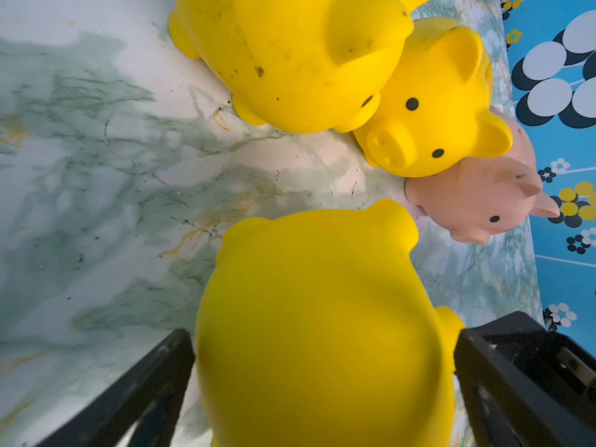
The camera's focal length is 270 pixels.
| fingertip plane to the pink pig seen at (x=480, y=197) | 5.3 inches |
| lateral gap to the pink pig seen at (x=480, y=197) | right: 5.2 inches |
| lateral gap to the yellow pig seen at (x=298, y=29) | left: 0.3 inches |
